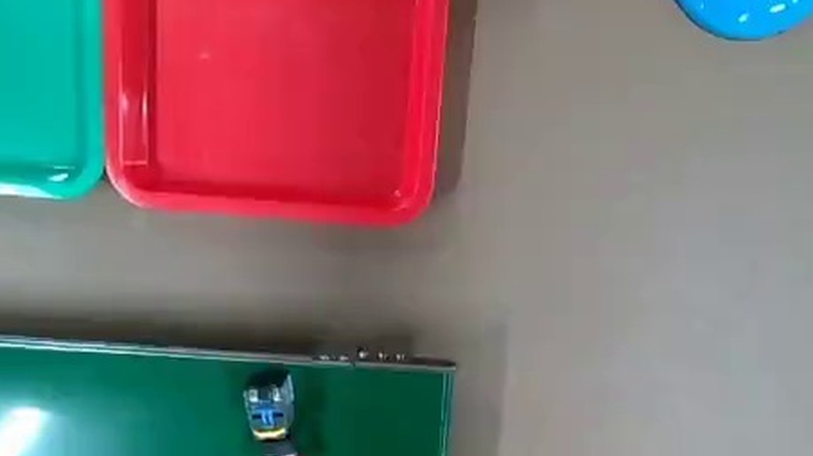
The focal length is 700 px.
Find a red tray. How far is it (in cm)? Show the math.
Location: (277, 17)
Edge pixels: (106, 58), (444, 58)
Size in pixels = 444 − 106 = 338 px
True size ≈ 26.1 cm
Distance from the camera = focal length × true size / size in pixels = 700 × 26.1 / 338 = 54.1 cm
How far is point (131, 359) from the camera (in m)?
0.552
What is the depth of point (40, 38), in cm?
55.8
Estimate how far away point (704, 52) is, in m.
0.556
